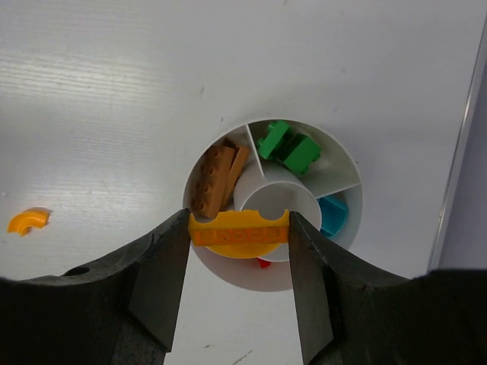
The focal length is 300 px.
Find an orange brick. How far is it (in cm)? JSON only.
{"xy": [240, 226], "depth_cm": 14.4}
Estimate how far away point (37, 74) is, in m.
0.288
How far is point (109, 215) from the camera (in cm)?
32.7
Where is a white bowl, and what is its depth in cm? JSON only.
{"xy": [275, 199], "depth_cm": 22.7}
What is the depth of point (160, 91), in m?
0.301
